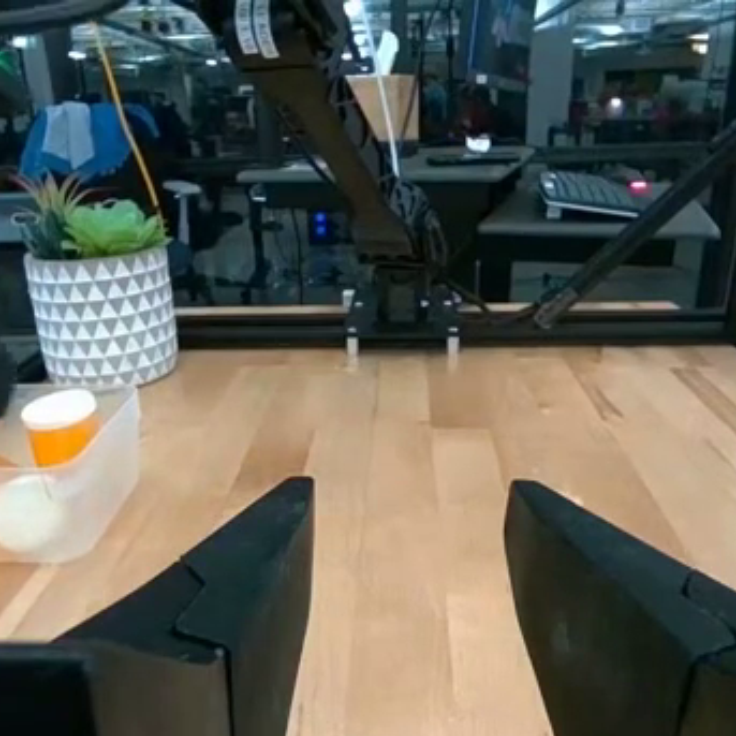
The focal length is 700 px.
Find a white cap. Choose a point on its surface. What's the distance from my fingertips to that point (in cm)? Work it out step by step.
Where the fingertips would meet: at (414, 514), depth ≈ 11.0 cm
White cap: at (59, 408), depth ≈ 45.1 cm
Ahead = object depth - fingertip depth = 45.1 - 11.0 = 34.1 cm
Right of the fingertips ≈ -19.9 cm
Down from the fingertips ≈ -0.9 cm
Distance = √(ahead² + right² + down²) = √(34.1² + (-19.9)² + (-0.9)²) = 39.5 cm
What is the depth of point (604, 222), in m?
1.128
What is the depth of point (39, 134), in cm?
284.8
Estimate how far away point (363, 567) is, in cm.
39.5
